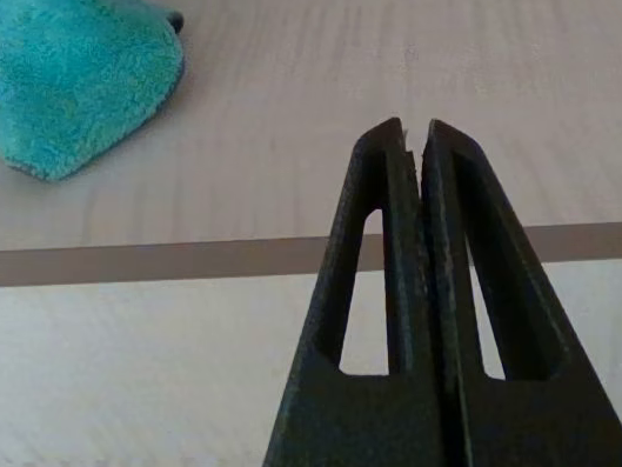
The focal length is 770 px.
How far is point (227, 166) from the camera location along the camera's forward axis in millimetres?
343

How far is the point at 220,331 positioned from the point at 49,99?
0.131 m

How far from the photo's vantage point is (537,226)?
11.65 inches

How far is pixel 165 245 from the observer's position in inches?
12.32

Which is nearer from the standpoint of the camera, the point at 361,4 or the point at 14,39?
the point at 14,39

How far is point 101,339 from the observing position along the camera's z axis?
0.346 meters

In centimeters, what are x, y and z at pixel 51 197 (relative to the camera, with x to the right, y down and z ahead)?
(-11.3, -1.7, 34.1)

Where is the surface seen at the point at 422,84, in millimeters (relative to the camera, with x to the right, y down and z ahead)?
(56, -75, 375)

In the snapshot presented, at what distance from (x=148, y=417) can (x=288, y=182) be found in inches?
5.54

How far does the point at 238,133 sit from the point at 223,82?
4.5 centimetres

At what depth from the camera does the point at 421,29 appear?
41.5cm

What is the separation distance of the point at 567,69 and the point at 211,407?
0.241m

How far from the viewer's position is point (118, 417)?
38.4 cm

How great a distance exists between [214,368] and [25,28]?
17.8 cm

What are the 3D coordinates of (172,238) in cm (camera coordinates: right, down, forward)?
(-5.6, 0.1, 31.5)

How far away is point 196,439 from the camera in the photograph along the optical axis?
39.7 centimetres

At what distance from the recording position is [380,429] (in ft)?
0.271

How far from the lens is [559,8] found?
1.383 ft

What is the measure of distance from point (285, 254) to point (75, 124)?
4.64 inches
